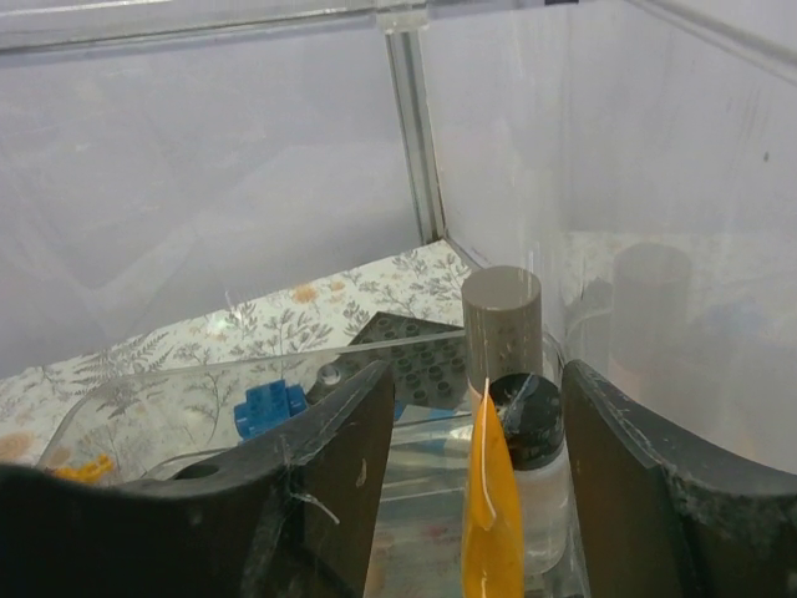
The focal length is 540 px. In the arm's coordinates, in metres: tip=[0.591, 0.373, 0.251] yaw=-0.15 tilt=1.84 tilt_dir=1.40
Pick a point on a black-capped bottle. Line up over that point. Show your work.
Black-capped bottle: pixel (528, 417)
Going straight down, the gripper lands at: (482, 428)
Error right in the image ≈ 0.014 m
Error up in the image ≈ 0.019 m
Image right, in the arm's axes = (cos(yaw), sin(yaw)) = (cos(-0.15), sin(-0.15)) = (0.989, -0.149)
Image up, in the arm's axes = (-sin(yaw), cos(yaw)) = (0.149, 0.989)
Move = error right × image right + error up × image up = 0.014 × (0.989, -0.149) + 0.019 × (0.149, 0.989) = (0.017, 0.017) m
New position = tip + move = (0.591, 0.373) + (0.017, 0.017) = (0.608, 0.390) m
Distance to move = √(0.017² + 0.017²) = 0.024 m
Lined up before the move (within 0.02 m)? 0.024 ≥ 0.02, so no
